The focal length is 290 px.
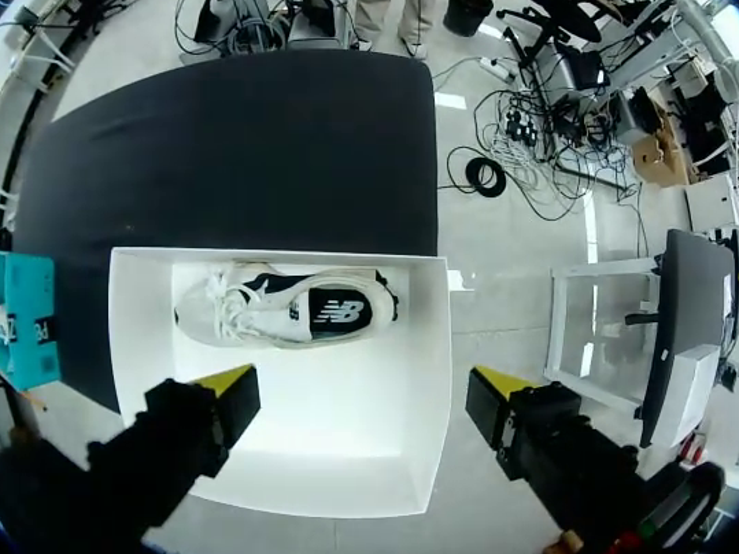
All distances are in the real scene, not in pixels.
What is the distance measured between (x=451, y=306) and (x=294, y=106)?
998mm

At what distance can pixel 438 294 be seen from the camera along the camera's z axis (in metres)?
0.281

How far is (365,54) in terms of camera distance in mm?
406

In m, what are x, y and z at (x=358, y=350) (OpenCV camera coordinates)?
(-0.015, 0.102, 0.391)

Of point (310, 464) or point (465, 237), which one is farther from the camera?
point (465, 237)

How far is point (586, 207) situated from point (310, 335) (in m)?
1.652

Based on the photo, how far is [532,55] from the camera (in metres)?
1.098

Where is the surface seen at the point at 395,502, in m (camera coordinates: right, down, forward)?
(0.034, 0.286, 0.282)

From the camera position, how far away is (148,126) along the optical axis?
0.373 m

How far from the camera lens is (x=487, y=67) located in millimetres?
1207

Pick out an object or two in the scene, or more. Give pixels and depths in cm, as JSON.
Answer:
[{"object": "white box", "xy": [422, 357], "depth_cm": 33.5}, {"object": "sneaker", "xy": [287, 310], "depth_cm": 29.5}]

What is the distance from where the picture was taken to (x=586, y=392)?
35.55 inches

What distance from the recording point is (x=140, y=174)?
1.218 ft

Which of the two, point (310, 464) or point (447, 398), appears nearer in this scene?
point (447, 398)

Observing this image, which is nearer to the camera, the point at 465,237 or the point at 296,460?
the point at 296,460

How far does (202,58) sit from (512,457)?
4.903ft

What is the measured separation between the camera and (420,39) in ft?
3.725

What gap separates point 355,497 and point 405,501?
2.51 inches
